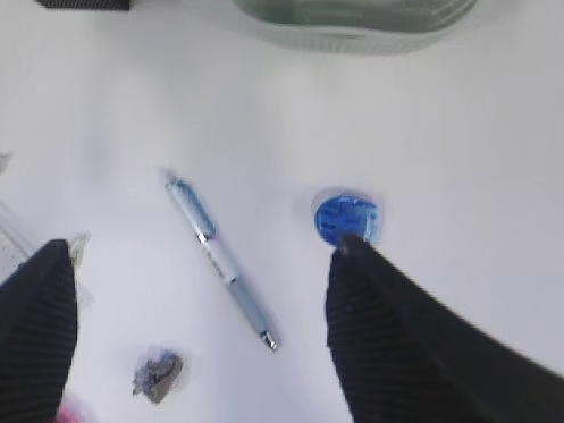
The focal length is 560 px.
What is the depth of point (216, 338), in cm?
39.6
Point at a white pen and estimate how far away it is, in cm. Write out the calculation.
Pixel: (182, 192)
Opposite edges: (171, 175), (277, 348)
Size in pixels = sqrt((277 - 171)^2 + (348 - 175)^2) = 203 px
Actual size: about 14.1 cm
Distance from the camera = focal length * actual size / size in pixels = 560 * 14.1 / 203 = 38.9 cm
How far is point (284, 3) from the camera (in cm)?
41.6
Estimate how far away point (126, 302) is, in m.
0.411
